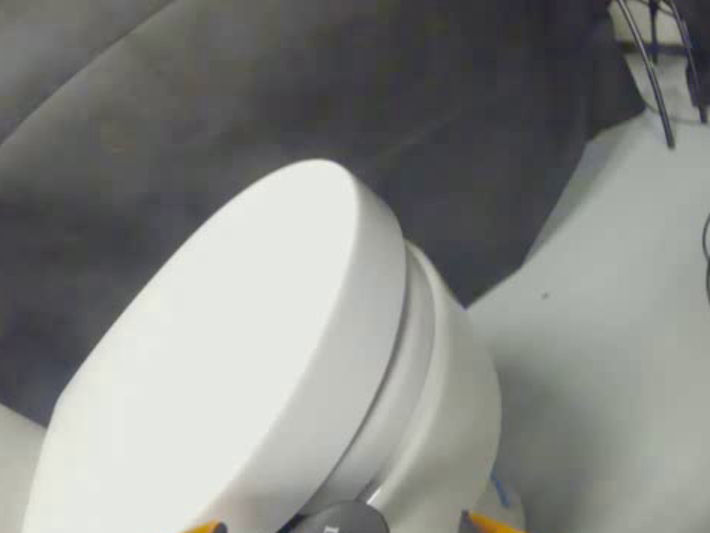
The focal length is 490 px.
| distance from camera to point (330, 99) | 23.9 inches |
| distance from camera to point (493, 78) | 25.2 inches |
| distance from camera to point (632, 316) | 20.5 inches |
